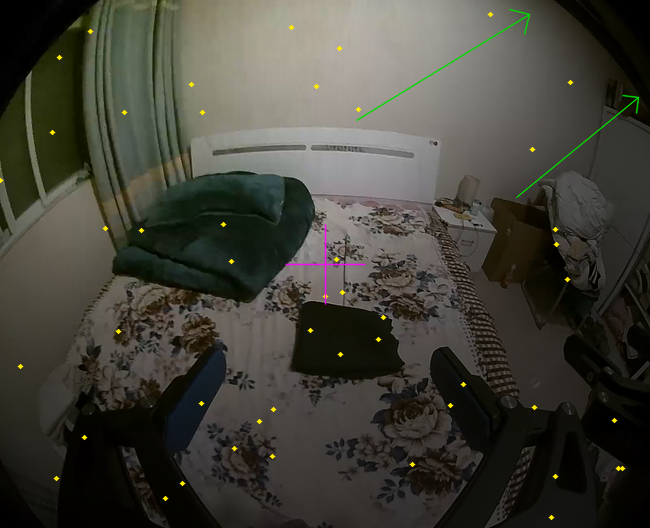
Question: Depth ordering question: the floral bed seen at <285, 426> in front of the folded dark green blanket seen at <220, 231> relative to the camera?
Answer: yes

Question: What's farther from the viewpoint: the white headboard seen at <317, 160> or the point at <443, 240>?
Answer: white headboard seen at <317, 160>

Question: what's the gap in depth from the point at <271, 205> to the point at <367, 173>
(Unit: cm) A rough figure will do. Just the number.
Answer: 45

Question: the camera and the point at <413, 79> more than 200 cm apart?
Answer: no

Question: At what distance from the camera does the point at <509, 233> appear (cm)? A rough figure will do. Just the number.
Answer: 144

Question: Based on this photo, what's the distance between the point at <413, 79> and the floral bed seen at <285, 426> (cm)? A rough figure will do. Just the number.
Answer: 185

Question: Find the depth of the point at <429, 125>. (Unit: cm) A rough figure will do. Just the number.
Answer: 135

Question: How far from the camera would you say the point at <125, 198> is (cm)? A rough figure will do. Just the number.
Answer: 102

